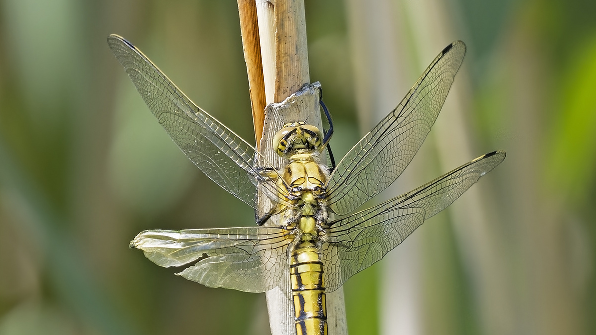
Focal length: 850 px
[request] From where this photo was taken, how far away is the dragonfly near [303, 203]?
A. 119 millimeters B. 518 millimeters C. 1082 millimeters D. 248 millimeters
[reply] A
